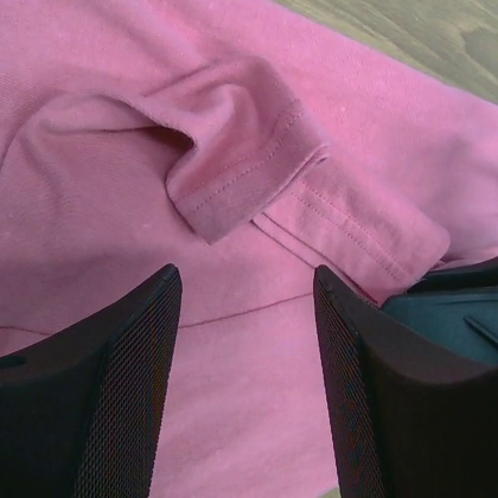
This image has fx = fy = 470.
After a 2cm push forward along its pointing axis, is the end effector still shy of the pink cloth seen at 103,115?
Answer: Yep.
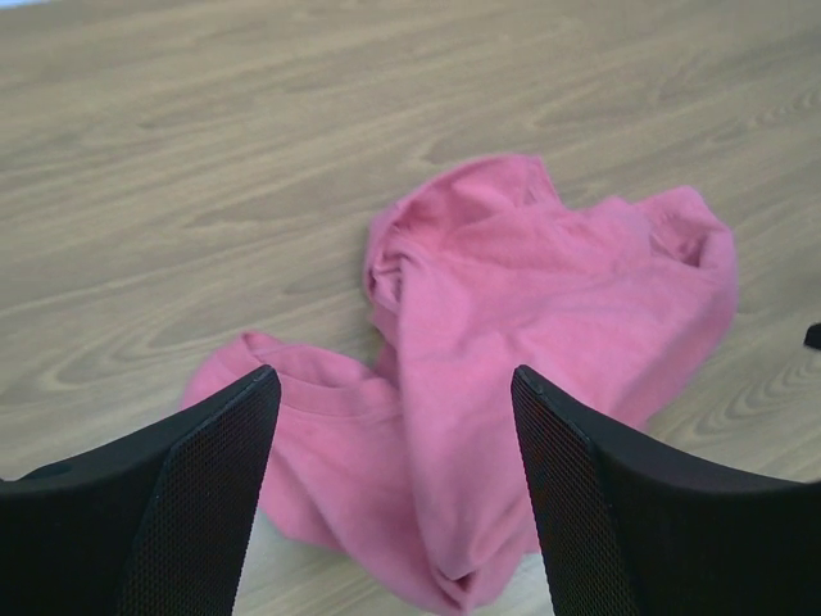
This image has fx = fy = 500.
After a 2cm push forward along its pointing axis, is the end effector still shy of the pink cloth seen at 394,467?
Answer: Yep.
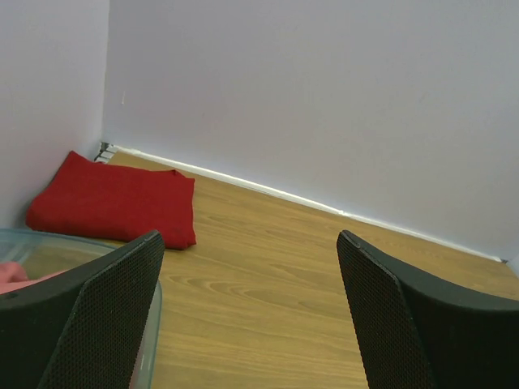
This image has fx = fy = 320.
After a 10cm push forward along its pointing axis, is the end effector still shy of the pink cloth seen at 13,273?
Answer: Nope.
